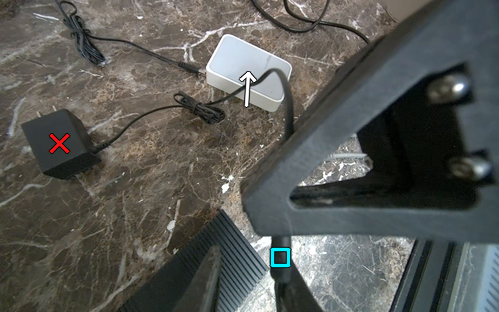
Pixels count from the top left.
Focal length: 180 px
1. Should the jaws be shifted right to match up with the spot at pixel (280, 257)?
yes
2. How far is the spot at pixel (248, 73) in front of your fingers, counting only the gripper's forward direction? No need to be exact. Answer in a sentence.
It's 185 millimetres.
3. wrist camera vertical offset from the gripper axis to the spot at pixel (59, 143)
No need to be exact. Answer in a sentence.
Move 28 millimetres up.
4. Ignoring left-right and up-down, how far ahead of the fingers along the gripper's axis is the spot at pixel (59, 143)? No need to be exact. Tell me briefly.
Around 83 millimetres forward.
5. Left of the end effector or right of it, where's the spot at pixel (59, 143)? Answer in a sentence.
It's left for the spot at pixel (59, 143).
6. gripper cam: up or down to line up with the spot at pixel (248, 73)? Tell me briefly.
Up, in its own frame.
